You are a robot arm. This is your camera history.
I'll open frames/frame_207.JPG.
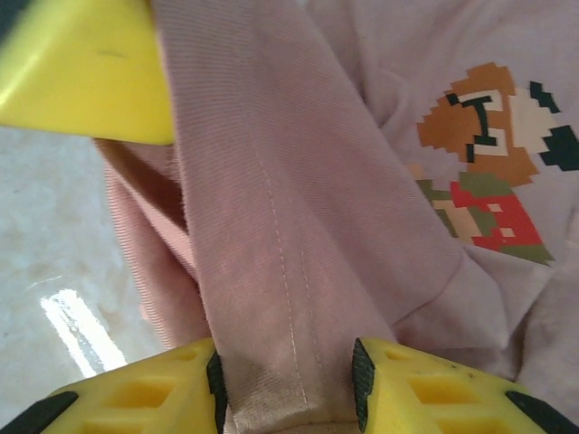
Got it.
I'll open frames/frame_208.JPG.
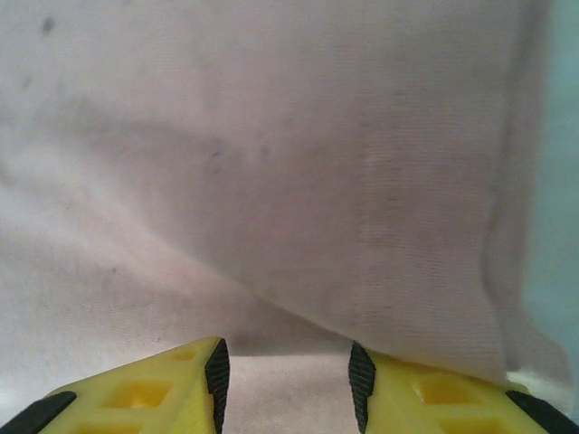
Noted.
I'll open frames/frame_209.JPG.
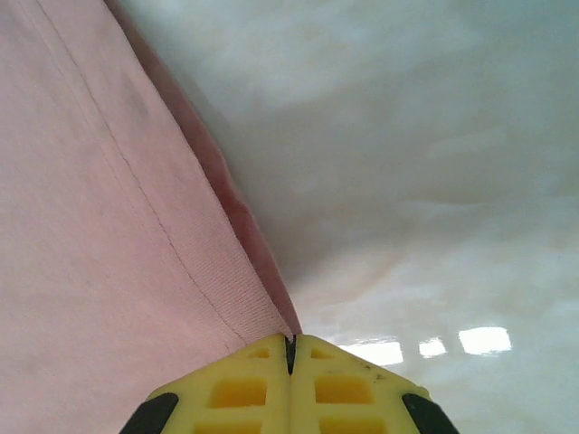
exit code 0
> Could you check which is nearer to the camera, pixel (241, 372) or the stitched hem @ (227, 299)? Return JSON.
{"estimate": "pixel (241, 372)"}
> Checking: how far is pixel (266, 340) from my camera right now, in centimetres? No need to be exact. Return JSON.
{"estimate_cm": 9}
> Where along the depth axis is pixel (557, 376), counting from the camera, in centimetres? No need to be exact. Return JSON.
{"estimate_cm": 12}
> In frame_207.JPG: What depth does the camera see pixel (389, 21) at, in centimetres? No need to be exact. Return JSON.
{"estimate_cm": 28}
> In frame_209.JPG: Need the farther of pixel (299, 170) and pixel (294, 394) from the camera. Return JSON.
{"estimate": "pixel (299, 170)"}
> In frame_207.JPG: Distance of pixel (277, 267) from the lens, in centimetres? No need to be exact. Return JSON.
{"estimate_cm": 9}
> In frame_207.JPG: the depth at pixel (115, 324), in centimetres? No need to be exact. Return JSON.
{"estimate_cm": 23}
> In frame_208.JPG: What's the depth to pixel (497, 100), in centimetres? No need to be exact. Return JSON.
{"estimate_cm": 7}
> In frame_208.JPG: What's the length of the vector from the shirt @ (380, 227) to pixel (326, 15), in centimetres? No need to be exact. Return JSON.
{"estimate_cm": 5}
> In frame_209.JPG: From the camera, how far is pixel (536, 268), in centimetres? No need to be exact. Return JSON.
{"estimate_cm": 11}
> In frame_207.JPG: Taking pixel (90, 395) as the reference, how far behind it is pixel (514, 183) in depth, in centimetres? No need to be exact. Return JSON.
{"estimate_cm": 18}
